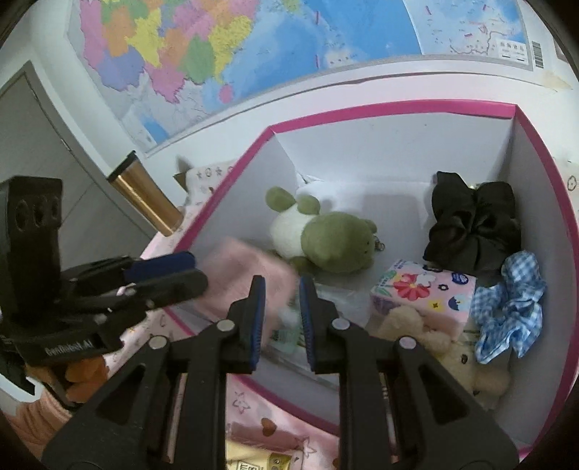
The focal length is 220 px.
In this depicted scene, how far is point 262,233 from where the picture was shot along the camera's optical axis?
0.278m

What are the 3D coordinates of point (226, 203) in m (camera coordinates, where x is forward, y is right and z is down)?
(0.231, -0.057, -0.026)

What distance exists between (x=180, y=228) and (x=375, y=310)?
0.429 m

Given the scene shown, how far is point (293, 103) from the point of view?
261 mm

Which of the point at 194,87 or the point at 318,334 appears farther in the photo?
the point at 194,87

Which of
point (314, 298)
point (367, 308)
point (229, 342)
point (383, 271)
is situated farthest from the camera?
point (383, 271)

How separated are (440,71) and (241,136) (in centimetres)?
32.0

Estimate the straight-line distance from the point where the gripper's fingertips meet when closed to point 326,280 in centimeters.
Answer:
8.4

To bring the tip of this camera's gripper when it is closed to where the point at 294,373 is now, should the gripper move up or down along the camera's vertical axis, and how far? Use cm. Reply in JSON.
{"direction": "down", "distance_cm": 8.7}

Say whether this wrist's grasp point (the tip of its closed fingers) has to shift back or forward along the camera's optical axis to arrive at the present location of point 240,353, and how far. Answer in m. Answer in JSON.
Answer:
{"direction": "back", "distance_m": 0.061}

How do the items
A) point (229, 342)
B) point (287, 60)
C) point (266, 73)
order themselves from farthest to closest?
point (266, 73)
point (287, 60)
point (229, 342)

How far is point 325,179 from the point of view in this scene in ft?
0.992

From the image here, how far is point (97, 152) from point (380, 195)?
58.91 inches

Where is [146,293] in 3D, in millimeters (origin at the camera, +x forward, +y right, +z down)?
(104, -75, 36)

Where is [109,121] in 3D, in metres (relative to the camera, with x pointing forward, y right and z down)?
(0.566, -0.629, -0.388)

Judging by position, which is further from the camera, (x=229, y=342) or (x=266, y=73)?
(x=266, y=73)

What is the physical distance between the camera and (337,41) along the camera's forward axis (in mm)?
163

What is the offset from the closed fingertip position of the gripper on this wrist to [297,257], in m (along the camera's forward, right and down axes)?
(0.083, 0.015, -0.007)

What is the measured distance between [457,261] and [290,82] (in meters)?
0.262

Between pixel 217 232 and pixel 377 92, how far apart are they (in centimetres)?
23.1

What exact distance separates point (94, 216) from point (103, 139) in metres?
0.549

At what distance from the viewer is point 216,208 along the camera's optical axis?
8.76 inches

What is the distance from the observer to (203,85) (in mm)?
293

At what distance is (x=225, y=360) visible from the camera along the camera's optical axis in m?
0.065

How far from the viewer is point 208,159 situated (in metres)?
0.472

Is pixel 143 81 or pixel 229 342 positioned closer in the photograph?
pixel 229 342

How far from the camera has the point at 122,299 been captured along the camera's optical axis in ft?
0.298
